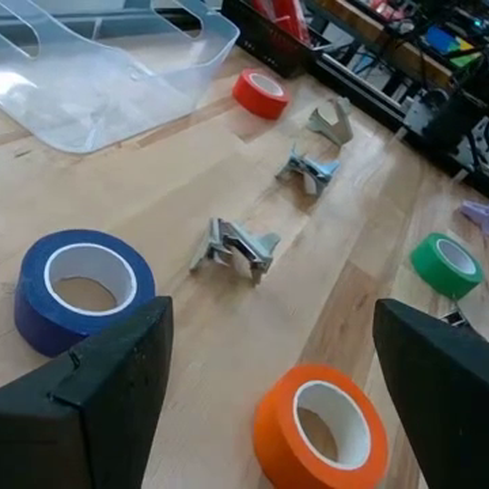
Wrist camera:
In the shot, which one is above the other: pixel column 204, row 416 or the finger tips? In the shot, the finger tips are above pixel column 204, row 416.
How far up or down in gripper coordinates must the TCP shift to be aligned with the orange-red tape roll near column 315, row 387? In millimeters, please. The TCP, moving up or down in gripper coordinates to center on the orange-red tape roll near column 315, row 387, needs to go 90 mm down.
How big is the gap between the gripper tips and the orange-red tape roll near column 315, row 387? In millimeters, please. I'd put it at 133 mm.
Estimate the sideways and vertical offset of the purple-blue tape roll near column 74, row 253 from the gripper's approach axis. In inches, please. Move the gripper 3.6 in left and 0.8 in down.
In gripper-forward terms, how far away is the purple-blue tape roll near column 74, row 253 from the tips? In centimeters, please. Looks like 10.7 cm.
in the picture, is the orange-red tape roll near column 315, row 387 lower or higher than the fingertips In the picture, the orange-red tape roll near column 315, row 387 appears lower than the fingertips.
